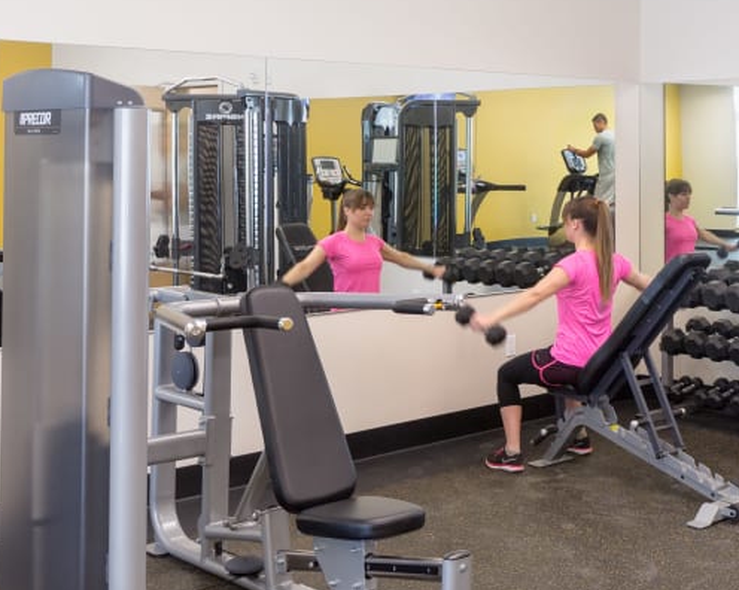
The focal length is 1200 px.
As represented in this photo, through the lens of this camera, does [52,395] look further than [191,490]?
No

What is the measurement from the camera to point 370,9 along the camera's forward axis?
4.94 meters

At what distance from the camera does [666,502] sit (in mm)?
4328

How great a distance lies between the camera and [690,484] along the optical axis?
4.21 m

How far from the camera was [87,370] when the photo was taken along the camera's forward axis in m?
2.80

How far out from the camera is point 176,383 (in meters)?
3.46

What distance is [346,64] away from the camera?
4.88m

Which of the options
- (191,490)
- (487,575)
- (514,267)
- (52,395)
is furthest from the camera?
(514,267)

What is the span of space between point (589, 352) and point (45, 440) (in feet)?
7.55

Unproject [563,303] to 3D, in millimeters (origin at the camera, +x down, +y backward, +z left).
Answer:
(33, -4620, -753)

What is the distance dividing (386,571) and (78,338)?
3.07 feet

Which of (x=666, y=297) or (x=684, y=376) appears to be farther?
(x=684, y=376)

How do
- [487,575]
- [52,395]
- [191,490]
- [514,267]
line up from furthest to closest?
[514,267]
[191,490]
[487,575]
[52,395]

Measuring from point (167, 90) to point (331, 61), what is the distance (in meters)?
0.76

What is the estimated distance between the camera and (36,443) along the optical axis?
2.96m

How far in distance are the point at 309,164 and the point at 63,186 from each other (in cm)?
200

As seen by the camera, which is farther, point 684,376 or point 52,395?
point 684,376

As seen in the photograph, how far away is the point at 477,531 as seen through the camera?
4083mm

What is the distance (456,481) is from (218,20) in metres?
1.97

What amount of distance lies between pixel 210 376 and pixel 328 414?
0.44 meters

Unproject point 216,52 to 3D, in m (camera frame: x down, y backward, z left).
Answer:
(-0.90, -4.51, 0.57)

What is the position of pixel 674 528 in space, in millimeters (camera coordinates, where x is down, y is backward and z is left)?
(789, -4048, -1030)

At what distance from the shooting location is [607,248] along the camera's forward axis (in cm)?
457
